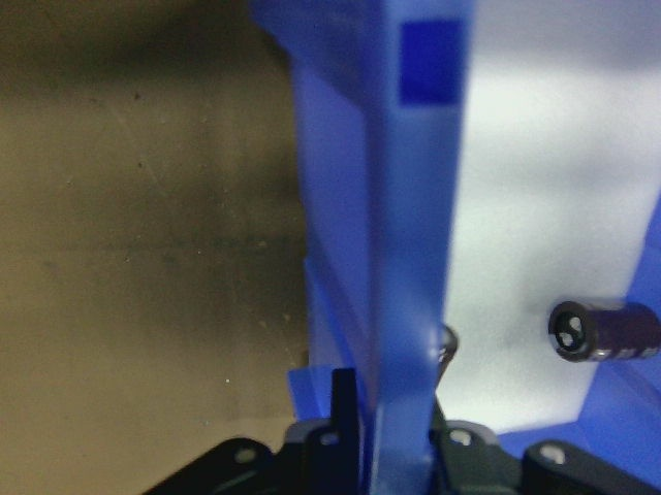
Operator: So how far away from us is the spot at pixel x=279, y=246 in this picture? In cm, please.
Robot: About 25.0 cm
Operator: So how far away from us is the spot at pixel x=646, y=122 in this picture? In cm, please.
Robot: About 22.3 cm
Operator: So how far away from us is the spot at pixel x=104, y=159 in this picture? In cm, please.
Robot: About 21.6 cm
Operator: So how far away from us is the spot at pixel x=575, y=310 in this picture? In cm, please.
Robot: About 25.4 cm
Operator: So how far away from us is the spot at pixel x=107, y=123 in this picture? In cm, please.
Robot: About 20.9 cm
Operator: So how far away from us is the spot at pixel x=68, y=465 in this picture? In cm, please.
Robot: About 30.3 cm
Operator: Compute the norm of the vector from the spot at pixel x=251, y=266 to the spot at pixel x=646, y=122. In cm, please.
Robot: About 20.4 cm
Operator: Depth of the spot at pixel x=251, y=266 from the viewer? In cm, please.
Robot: About 25.3 cm
